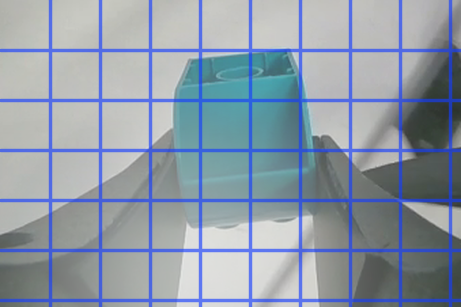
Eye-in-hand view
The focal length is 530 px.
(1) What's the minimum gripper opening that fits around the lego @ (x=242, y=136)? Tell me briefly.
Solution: The span of the lego @ (x=242, y=136) from edge to edge is 3.3 centimetres.
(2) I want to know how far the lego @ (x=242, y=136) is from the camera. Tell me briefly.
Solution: Looking through the camera, the lego @ (x=242, y=136) is about 13.0 centimetres away.
